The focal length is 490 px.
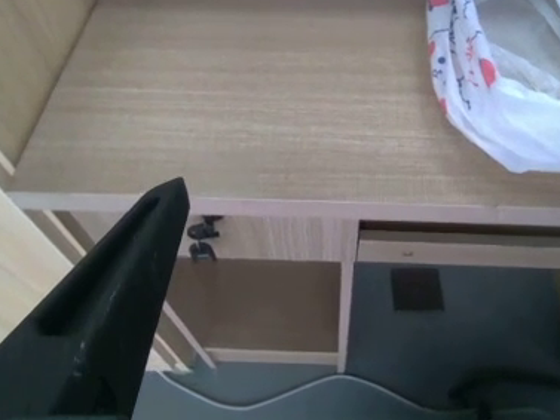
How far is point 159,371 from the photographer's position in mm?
1026

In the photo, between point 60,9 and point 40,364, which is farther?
point 60,9

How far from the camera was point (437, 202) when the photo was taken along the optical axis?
39.4 centimetres

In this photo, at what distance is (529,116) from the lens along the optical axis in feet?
1.127

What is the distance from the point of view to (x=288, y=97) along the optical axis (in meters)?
0.472

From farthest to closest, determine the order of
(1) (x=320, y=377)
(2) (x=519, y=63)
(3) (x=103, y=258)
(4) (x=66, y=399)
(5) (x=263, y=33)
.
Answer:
(1) (x=320, y=377) → (5) (x=263, y=33) → (2) (x=519, y=63) → (3) (x=103, y=258) → (4) (x=66, y=399)

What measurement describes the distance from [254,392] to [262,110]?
0.698 meters

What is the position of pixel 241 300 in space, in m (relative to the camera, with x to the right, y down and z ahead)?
(-0.072, 0.176, 0.955)

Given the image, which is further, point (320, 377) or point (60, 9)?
point (320, 377)

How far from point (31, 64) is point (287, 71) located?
235mm

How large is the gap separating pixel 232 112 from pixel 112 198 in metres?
0.132

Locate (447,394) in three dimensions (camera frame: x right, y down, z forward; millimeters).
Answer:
(336, 369, 945)

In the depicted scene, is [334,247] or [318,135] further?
[334,247]

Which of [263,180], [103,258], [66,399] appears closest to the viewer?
[66,399]

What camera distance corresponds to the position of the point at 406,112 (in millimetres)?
452

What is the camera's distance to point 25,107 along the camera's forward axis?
466mm

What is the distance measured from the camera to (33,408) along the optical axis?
0.237 feet

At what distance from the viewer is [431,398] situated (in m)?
0.945

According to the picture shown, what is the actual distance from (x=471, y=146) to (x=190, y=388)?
798mm

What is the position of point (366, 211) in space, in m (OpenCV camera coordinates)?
(0.073, 0.002, 0.407)

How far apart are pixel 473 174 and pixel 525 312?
756 millimetres

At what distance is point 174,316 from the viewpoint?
2.551 ft

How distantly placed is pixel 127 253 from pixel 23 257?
0.528 meters
